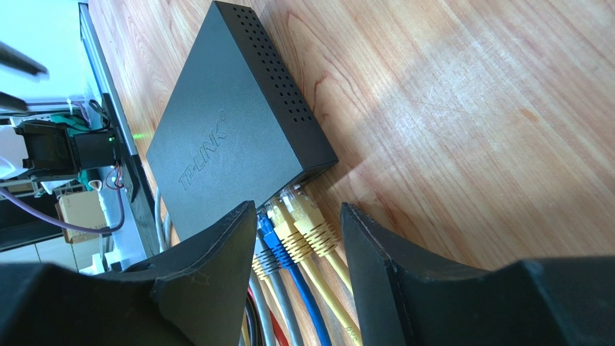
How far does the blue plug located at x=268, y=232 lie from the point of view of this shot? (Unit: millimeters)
174
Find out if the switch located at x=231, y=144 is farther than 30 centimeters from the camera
no
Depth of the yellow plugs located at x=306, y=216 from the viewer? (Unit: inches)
6
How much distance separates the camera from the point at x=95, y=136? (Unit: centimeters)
51
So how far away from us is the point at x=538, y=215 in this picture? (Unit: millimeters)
92
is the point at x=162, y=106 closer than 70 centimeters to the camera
yes
